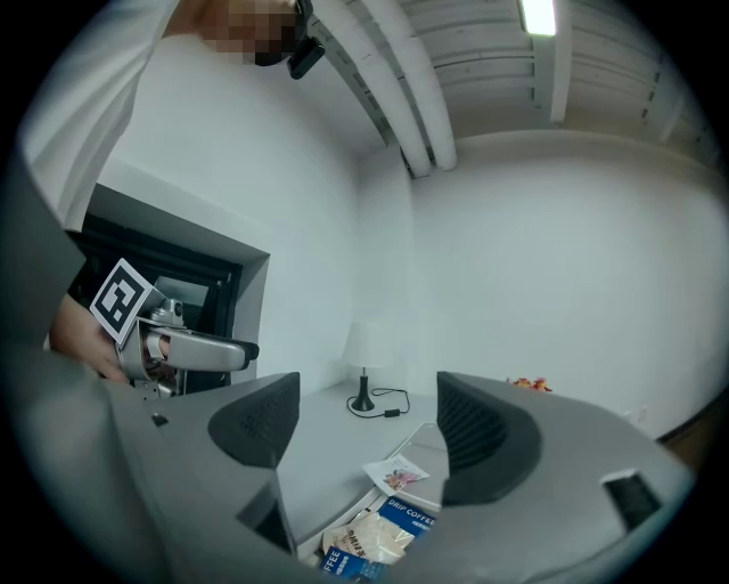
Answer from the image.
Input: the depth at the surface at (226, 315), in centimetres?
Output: 66.8 cm
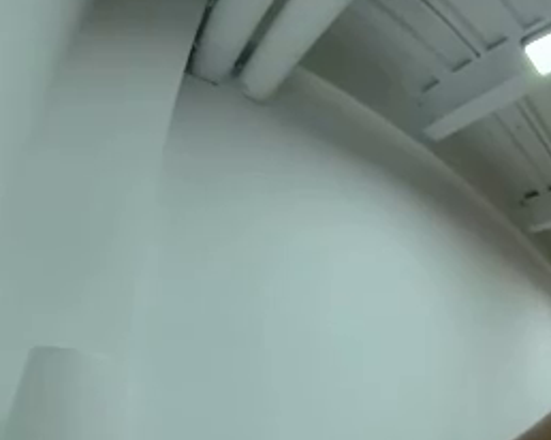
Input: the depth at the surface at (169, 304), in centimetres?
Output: 103.4 cm
